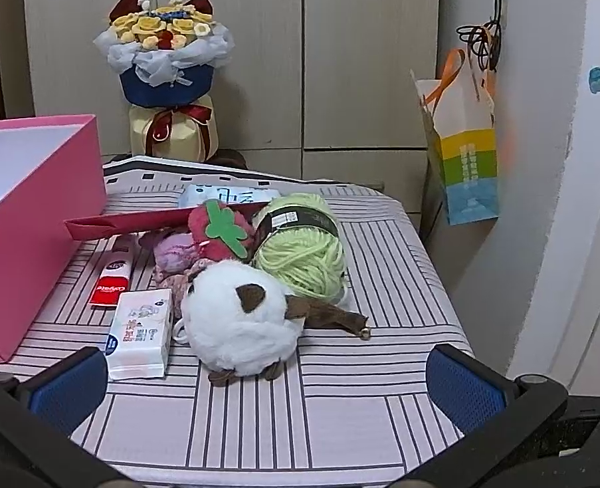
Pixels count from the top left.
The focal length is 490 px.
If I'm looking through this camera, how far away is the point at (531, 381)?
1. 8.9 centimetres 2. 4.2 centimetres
1
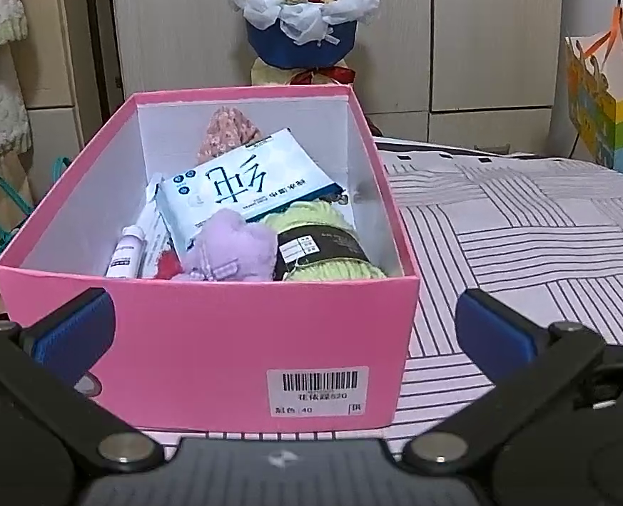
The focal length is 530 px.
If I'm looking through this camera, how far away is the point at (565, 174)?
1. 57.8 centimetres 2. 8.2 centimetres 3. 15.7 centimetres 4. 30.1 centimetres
1
